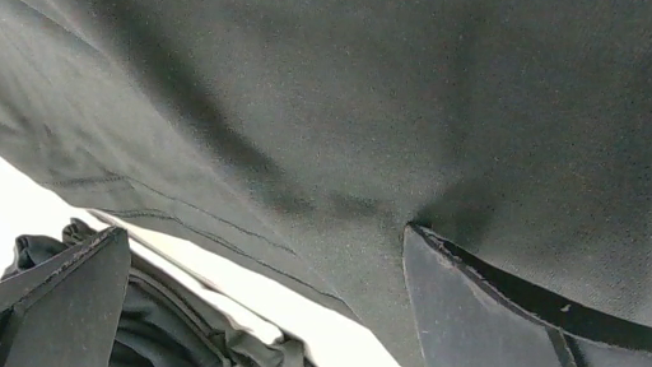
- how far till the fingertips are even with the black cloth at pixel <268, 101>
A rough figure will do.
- 2 cm
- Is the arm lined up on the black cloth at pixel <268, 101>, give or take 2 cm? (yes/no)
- no
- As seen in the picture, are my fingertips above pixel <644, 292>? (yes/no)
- yes
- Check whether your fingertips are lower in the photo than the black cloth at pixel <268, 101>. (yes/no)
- yes
